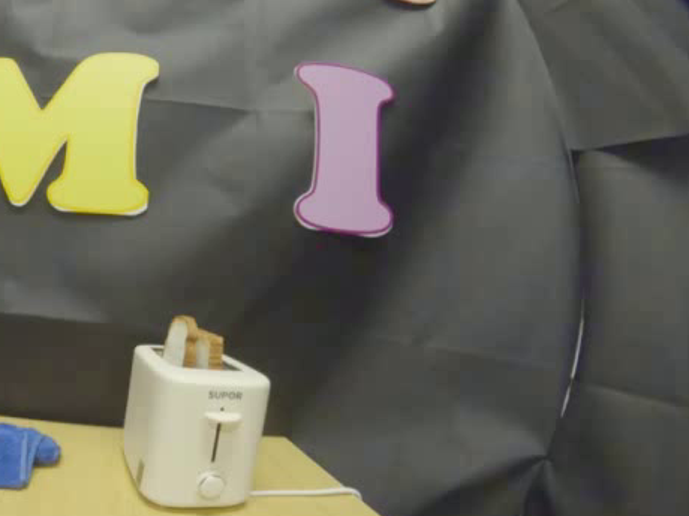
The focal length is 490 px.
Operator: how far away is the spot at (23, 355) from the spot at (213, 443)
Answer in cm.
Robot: Roughly 35.1 cm in a straight line.
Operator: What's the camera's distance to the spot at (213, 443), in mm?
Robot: I'd estimate 434 mm.
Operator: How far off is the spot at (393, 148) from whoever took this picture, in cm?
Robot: The spot at (393, 148) sits about 74.8 cm away.
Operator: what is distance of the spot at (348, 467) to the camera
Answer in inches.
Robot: It's about 27.4 in away.
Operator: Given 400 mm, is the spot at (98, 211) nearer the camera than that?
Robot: No
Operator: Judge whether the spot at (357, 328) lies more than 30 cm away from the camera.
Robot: Yes
